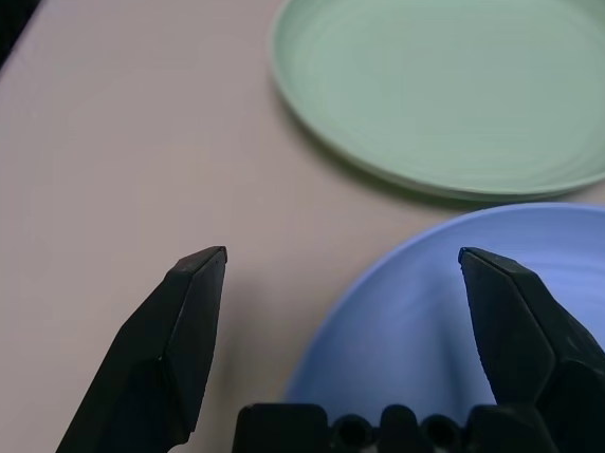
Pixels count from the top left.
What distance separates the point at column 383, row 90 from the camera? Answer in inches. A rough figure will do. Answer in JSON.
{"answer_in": 9}

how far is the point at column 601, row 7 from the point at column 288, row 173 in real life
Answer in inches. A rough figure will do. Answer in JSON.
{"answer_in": 8}

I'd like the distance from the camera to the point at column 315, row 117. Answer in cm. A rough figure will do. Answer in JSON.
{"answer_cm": 20}

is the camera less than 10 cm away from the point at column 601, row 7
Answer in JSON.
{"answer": false}

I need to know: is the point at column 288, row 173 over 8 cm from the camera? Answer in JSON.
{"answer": true}

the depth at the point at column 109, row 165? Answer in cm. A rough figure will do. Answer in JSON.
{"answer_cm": 21}

